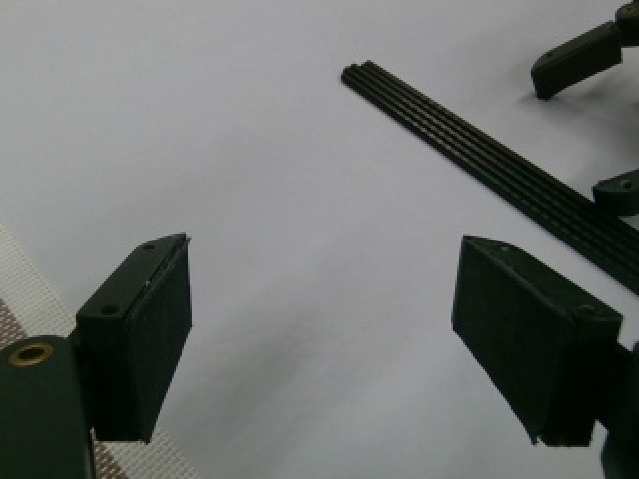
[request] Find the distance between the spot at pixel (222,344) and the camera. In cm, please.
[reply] It's 14.3cm away.
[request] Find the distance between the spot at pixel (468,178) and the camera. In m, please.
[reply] Depth: 0.203m.
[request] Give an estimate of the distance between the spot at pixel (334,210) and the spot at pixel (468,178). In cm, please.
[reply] 6.7cm or so.
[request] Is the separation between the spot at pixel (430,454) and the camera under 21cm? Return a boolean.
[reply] true
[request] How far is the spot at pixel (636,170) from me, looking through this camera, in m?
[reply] It's 0.187m away.
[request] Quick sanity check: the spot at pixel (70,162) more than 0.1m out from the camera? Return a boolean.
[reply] true
